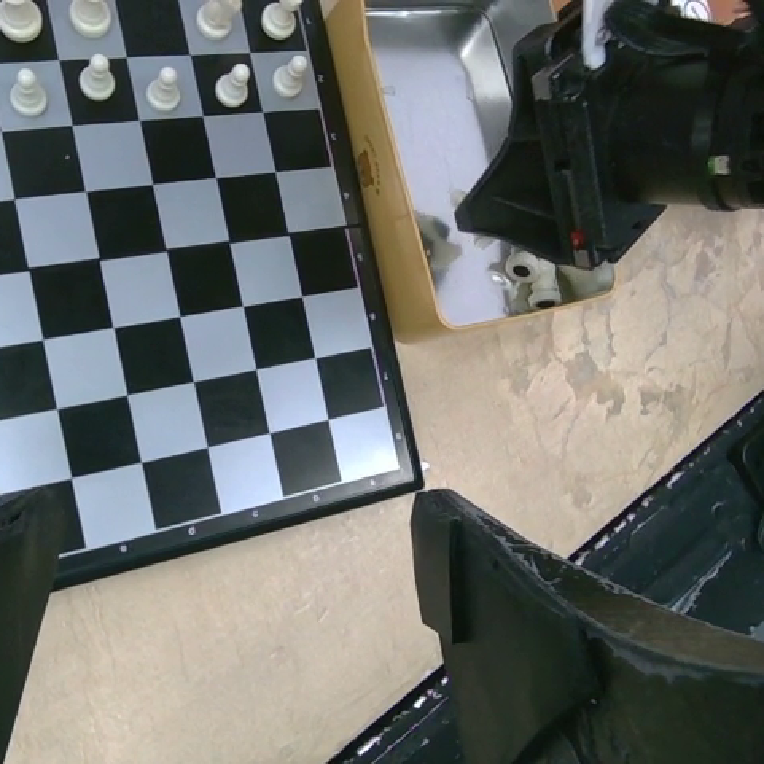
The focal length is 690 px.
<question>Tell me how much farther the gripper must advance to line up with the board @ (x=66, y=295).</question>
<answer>15.8 cm.</answer>
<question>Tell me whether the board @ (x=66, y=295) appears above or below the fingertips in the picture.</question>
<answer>Above.</answer>
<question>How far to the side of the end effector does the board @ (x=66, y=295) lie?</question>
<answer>Left: 8.9 cm.</answer>
